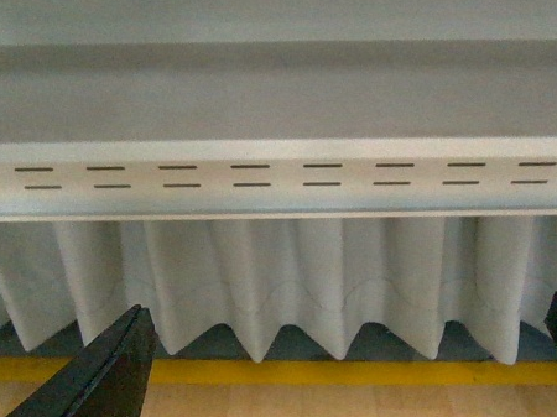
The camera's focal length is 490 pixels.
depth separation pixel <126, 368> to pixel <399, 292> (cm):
73
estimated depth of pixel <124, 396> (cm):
9
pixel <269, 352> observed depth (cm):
82
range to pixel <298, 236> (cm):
74
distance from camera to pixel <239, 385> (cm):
78
